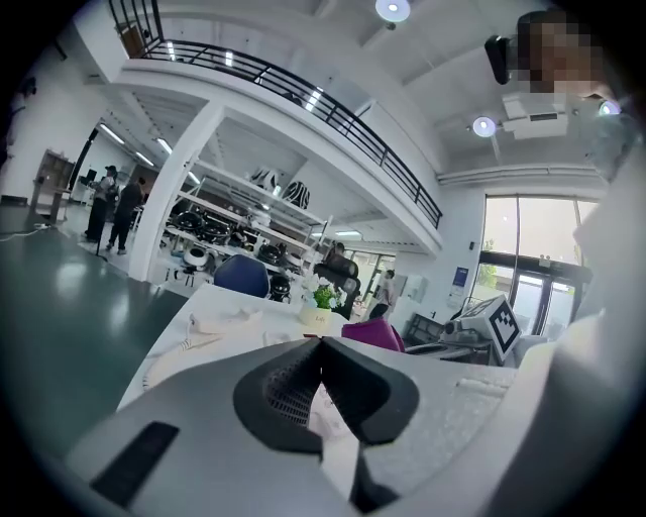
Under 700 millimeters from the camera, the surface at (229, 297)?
yes
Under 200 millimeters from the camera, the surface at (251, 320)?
no
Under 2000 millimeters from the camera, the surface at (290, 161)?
no
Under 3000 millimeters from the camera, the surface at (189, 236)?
yes
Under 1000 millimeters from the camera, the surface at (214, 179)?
no
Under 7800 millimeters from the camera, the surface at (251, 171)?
yes
